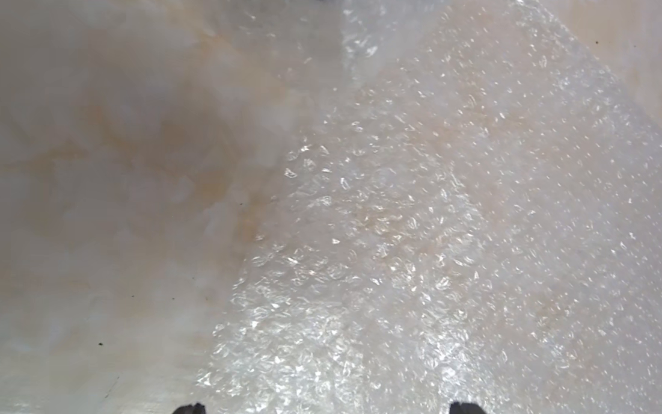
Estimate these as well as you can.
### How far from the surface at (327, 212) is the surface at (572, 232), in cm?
approx. 16.3 cm

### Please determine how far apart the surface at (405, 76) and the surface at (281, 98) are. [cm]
approx. 6.8 cm

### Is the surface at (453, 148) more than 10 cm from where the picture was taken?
yes

